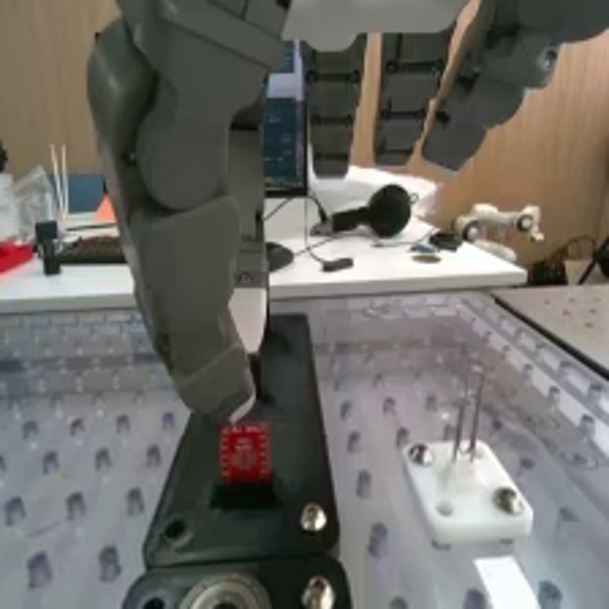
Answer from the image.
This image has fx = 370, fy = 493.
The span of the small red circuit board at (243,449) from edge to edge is 0.018 meters.
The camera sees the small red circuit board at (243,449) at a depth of 0.144 meters.
